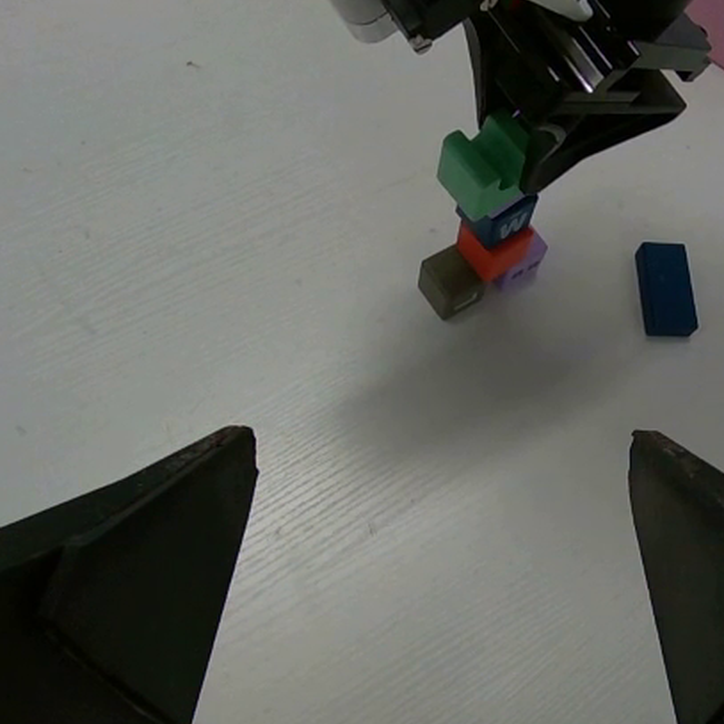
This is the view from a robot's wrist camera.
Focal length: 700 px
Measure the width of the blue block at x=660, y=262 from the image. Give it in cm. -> roughly 3.2 centimetres
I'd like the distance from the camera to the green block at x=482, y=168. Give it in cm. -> Approximately 30.6 centimetres.
